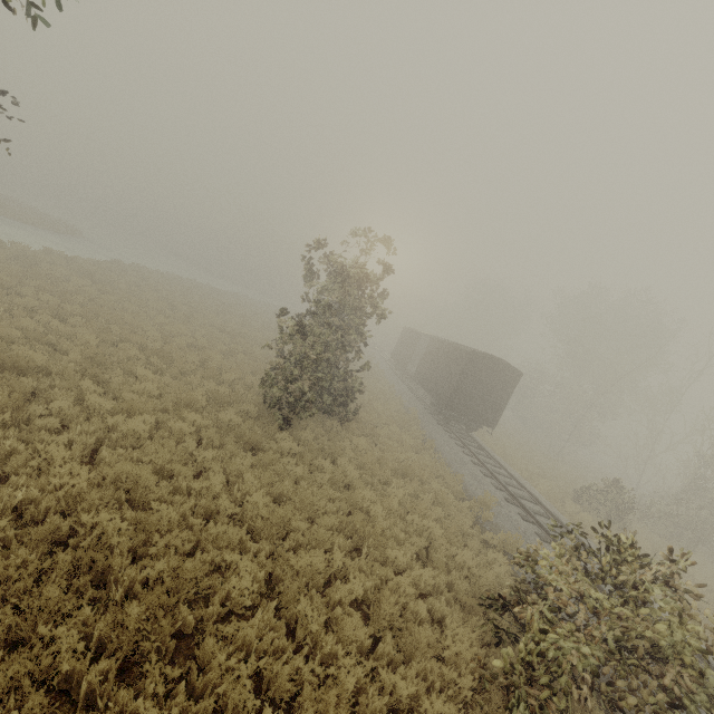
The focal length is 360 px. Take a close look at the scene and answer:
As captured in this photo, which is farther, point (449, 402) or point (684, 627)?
point (449, 402)

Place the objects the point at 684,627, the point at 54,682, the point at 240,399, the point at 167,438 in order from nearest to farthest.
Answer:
the point at 54,682, the point at 684,627, the point at 167,438, the point at 240,399

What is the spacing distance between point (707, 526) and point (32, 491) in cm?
2907

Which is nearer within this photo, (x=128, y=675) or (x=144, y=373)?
(x=128, y=675)

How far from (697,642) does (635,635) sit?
38.4 inches

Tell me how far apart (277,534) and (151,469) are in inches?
111

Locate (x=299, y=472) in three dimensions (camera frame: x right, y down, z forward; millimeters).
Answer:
(-1471, 2956, 9141)

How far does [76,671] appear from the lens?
146 inches

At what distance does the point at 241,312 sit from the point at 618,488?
1124 inches

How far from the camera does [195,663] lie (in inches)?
175

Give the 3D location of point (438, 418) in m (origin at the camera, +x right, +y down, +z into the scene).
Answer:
(5.20, 3.92, 22.62)

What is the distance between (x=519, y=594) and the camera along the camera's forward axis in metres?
5.74

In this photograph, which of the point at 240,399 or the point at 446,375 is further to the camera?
the point at 446,375

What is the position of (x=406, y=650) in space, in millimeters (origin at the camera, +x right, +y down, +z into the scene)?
(793, 4693, 5699)

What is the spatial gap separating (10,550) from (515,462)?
22385 millimetres

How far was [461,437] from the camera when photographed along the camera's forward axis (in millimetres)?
20406

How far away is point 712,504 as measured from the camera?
20.1 metres

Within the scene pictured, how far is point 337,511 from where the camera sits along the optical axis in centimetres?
906

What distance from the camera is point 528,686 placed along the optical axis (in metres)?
5.13

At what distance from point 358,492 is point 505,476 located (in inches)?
394

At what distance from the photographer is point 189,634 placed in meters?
4.74

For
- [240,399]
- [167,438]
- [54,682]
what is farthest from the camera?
[240,399]

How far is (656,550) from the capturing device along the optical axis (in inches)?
656
